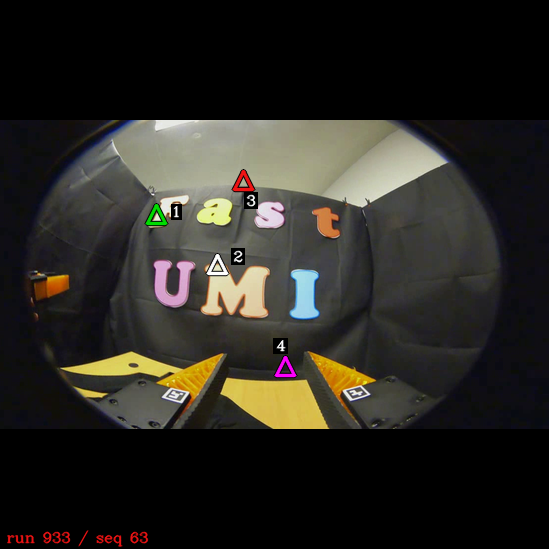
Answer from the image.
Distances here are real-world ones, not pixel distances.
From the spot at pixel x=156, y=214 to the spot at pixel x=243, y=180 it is 163 cm.
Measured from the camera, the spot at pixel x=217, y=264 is 85 cm away.
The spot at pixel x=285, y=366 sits 77 cm from the camera.
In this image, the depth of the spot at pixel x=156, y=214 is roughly 88 cm.
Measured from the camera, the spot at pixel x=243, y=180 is 204 cm away.
